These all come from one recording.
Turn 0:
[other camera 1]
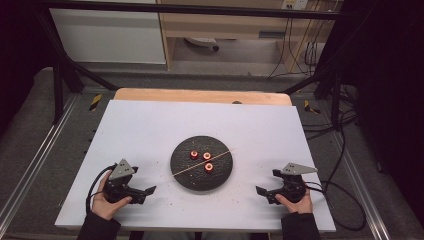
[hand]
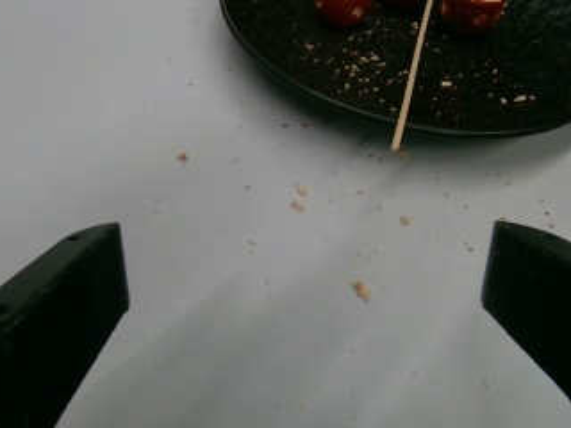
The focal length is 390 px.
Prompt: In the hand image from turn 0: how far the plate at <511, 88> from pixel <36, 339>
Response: 0.214 metres

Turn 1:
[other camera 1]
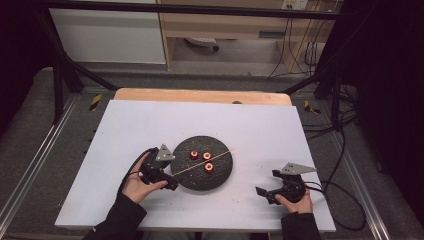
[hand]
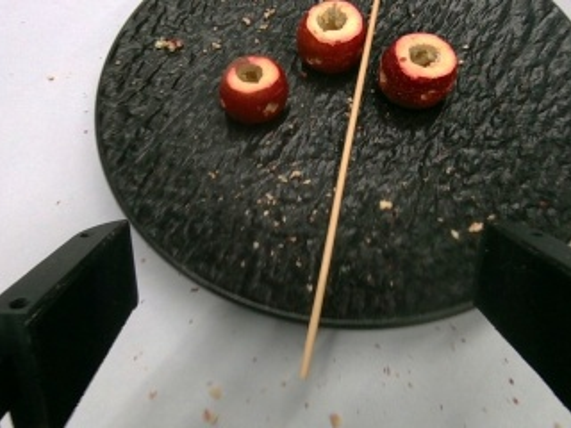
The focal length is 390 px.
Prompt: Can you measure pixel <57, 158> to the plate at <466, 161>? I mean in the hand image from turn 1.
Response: 0.181 metres

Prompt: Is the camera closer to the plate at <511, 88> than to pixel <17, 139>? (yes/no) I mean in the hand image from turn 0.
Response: No

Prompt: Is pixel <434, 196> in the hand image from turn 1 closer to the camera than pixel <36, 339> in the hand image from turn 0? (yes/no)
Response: No

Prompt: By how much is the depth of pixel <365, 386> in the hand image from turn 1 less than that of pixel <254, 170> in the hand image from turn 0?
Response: 0.029 metres

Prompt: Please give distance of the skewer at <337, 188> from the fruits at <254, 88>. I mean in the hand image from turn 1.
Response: 0.053 metres

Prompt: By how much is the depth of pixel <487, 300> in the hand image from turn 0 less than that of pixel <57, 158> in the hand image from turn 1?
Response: 0.081 metres

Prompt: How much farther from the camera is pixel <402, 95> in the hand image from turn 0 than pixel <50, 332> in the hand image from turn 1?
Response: 0.120 metres

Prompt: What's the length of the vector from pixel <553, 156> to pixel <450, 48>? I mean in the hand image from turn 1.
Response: 0.059 metres

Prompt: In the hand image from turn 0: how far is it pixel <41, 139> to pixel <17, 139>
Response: 0.011 metres

